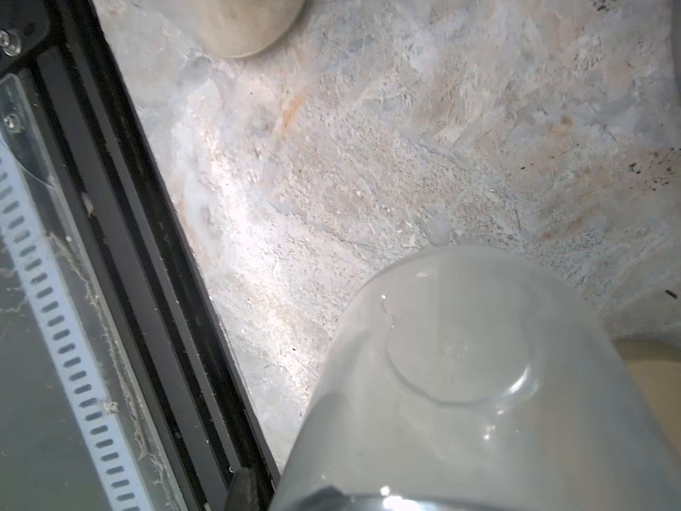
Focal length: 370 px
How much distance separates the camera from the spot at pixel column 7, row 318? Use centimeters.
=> Somewhere near 25.8cm.
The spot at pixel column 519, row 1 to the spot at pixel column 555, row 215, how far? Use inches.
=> My estimate is 4.1in.
